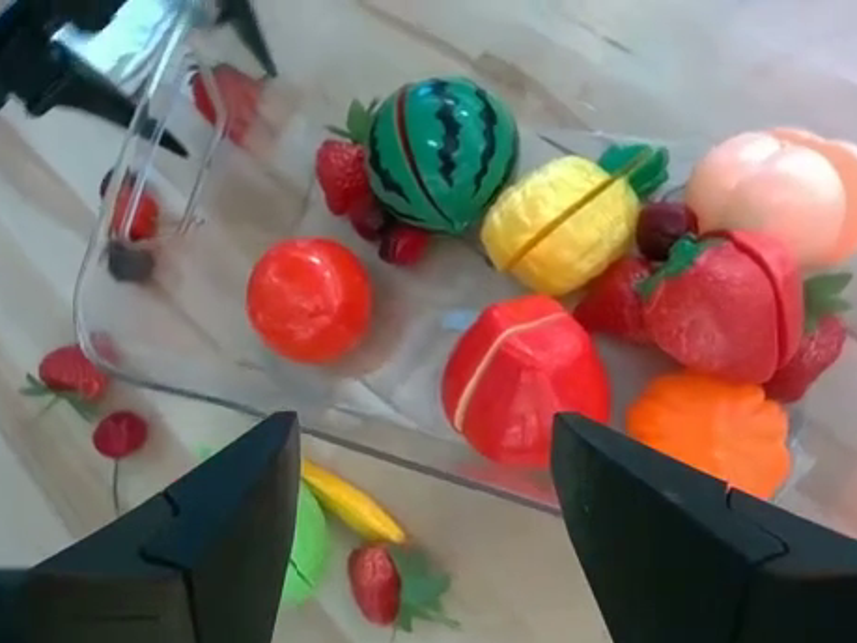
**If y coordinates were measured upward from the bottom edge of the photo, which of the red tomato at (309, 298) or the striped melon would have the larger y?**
the striped melon

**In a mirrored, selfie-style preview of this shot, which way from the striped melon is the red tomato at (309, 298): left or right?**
right

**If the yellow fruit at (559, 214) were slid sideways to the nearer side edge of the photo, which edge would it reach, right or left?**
right

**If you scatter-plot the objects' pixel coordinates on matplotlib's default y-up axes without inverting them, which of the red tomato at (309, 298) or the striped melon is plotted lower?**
the striped melon

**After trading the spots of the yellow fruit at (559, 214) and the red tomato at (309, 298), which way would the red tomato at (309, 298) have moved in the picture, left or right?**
right

